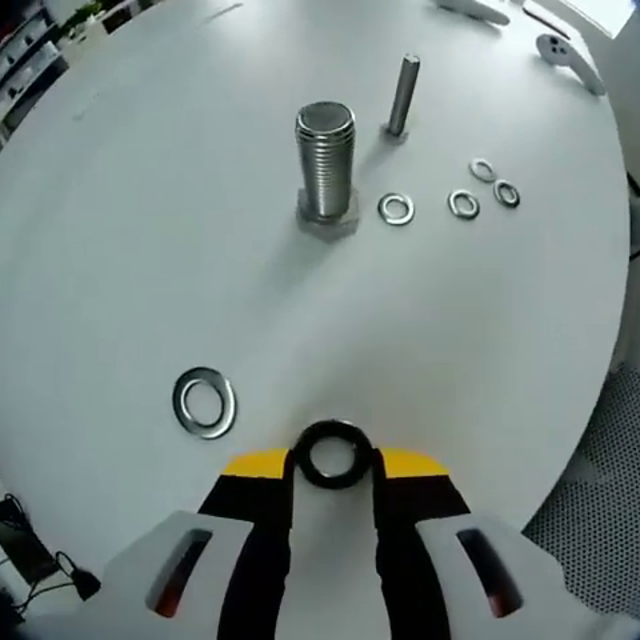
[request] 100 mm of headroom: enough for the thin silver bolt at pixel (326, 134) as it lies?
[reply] yep
